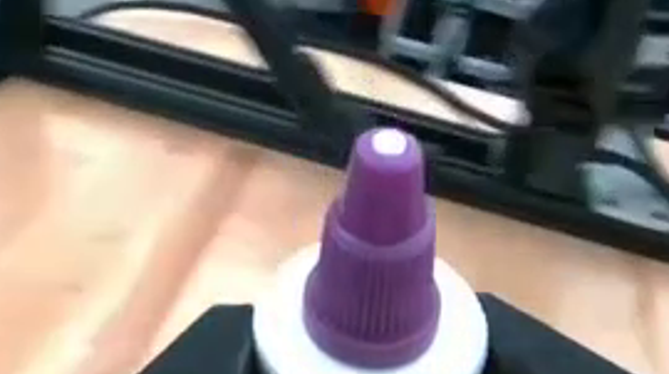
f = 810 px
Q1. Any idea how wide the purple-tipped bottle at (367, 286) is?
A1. about 1.1 cm

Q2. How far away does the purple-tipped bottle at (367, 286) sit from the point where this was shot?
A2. about 8.0 cm

